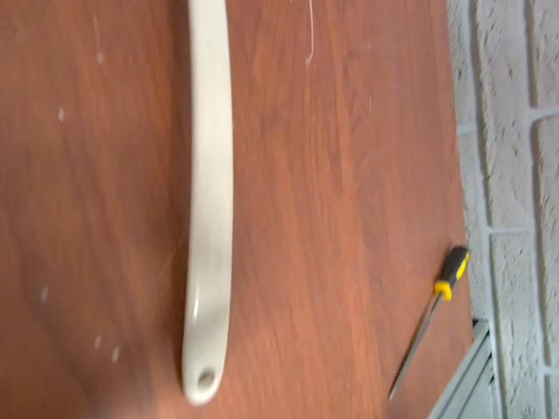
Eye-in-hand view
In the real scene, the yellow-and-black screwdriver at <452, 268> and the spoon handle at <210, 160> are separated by 30cm, point to point.
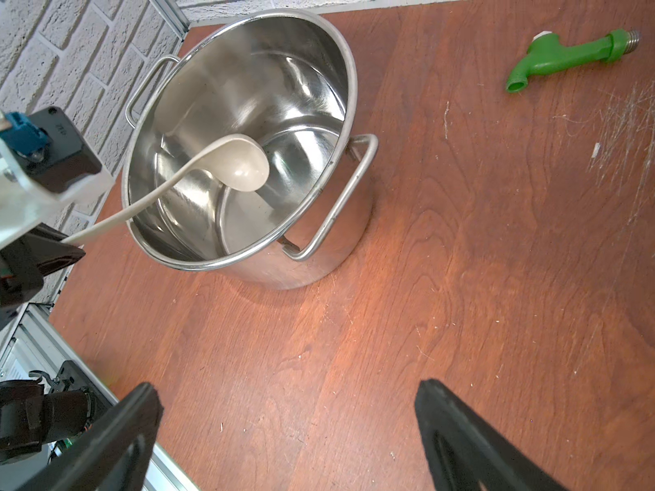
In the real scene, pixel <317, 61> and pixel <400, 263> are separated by 24cm, point to point.
